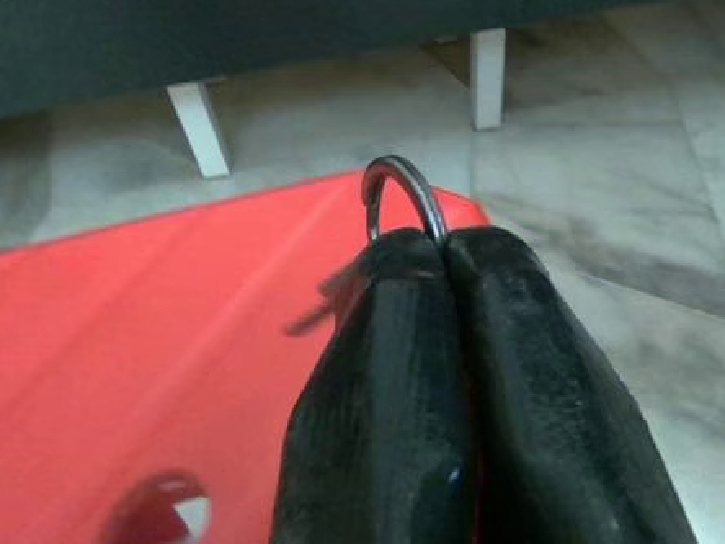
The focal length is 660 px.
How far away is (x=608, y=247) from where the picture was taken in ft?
2.607

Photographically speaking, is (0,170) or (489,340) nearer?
(489,340)

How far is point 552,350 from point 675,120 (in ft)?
3.246

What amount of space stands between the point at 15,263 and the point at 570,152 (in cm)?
78.4

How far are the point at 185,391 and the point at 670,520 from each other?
18.0 cm

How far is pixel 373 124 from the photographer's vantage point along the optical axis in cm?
98.5

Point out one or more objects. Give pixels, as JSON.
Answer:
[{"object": "ring", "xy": [404, 196]}]

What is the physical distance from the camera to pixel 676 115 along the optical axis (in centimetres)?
92.7

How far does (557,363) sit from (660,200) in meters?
0.860

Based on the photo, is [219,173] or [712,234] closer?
[712,234]

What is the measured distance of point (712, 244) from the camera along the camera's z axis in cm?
78.2

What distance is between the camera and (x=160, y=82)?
73.1cm

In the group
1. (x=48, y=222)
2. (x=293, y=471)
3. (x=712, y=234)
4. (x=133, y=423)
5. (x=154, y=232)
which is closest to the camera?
(x=293, y=471)

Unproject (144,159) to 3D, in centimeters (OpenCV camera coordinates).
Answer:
(-32.1, -16.7, 99.7)

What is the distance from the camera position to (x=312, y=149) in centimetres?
96.5

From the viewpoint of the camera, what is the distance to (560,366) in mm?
61

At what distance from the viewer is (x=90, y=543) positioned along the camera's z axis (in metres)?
0.188

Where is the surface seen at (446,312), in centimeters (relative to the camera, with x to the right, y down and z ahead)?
(0.9, 0.4, 6.9)
